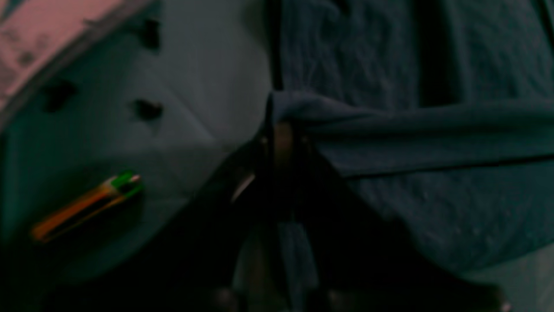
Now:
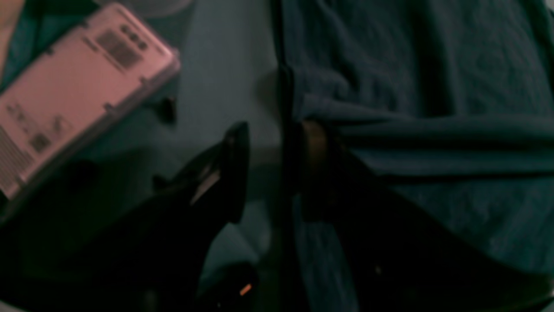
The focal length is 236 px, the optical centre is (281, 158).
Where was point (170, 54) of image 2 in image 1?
out of view
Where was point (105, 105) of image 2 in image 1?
[84, 20]
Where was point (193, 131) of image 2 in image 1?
[177, 56]
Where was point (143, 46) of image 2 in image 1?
out of view
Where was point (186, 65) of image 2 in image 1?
out of view
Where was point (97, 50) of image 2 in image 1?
out of view
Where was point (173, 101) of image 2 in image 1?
[156, 25]
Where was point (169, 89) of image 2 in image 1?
[152, 13]
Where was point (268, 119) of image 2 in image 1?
[255, 46]
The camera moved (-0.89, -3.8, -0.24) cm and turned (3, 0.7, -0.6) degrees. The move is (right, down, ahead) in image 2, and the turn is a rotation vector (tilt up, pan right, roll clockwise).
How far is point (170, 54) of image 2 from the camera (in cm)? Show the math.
Match in image 1: out of view, so can't triangulate
Depth ≈ 13.5 cm
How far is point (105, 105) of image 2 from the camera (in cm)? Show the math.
Match in image 1: (84, 20)
Lens distortion: small
Corrected for the turn = (84, 20) rotated by (-3, -0.7, 0.6) degrees = (86, 33)
Disparity in y = 33 − 105 = -72 px
Pixels from centre = 33 − 158 = -125 px
Depth = (focal length × move down − pixels from centre × move ahead) ÷ disparity = (236 × (-3.8) − (-125) × (-0.24)) ÷ (-72) = (-896.8 − 30) ÷ (-72) = -926.8 ÷ (-72) = 12.9 cm
